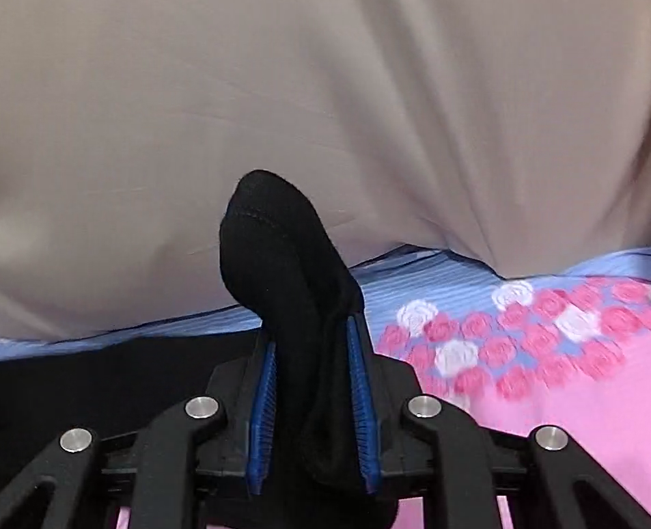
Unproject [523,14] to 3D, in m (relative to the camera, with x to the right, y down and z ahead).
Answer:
(0.135, -0.163, 0.224)

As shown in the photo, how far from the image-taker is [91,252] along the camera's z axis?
393 millimetres

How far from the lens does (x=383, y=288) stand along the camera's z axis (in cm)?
44.1

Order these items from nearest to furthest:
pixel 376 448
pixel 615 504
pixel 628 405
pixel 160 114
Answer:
pixel 615 504 → pixel 376 448 → pixel 628 405 → pixel 160 114

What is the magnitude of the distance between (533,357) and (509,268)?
94mm

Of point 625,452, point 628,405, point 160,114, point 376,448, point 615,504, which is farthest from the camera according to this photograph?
point 160,114

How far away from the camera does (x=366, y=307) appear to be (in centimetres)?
42.8

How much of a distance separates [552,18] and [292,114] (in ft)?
0.676

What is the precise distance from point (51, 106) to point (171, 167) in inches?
5.08

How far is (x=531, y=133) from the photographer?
0.900 ft

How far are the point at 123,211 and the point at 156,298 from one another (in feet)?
0.425

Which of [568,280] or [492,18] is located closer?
[492,18]

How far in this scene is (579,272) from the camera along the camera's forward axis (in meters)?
0.338

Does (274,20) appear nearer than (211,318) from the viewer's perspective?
Yes

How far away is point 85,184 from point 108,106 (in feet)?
0.282

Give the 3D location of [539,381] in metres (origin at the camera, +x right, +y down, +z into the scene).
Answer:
(0.161, 0.091, 0.281)

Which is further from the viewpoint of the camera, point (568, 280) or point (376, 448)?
point (568, 280)

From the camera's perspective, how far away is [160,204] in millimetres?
353

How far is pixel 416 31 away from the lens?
251 millimetres

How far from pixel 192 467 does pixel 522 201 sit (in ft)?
1.035

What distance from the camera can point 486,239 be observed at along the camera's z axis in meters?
0.351

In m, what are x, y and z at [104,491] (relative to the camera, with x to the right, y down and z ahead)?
(-0.042, 0.045, 0.065)

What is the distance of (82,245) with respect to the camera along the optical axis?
0.388 m
